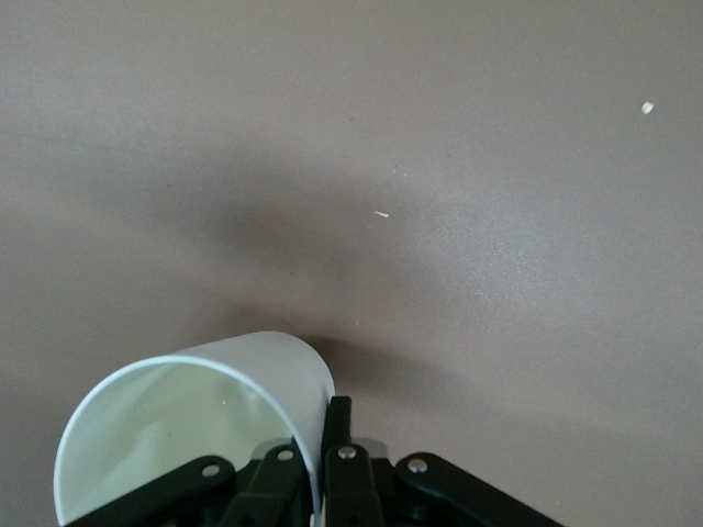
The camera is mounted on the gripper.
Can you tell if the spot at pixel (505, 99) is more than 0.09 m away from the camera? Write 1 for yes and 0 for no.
1
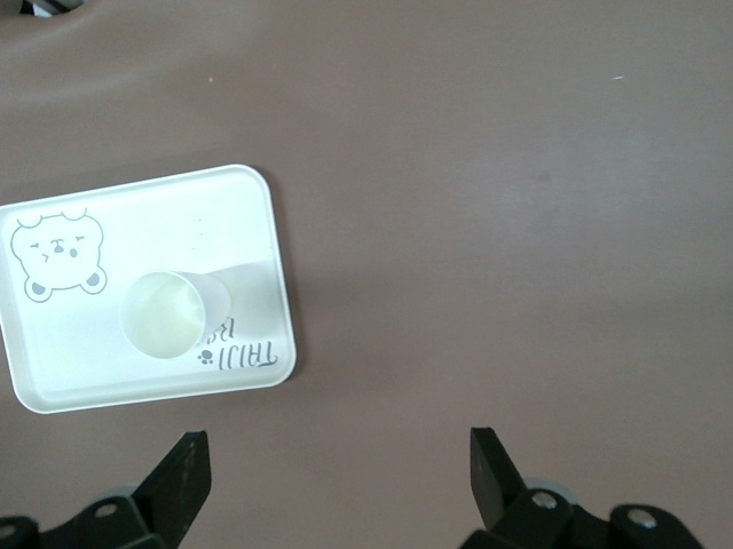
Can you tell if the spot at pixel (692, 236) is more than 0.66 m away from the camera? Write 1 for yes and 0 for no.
0
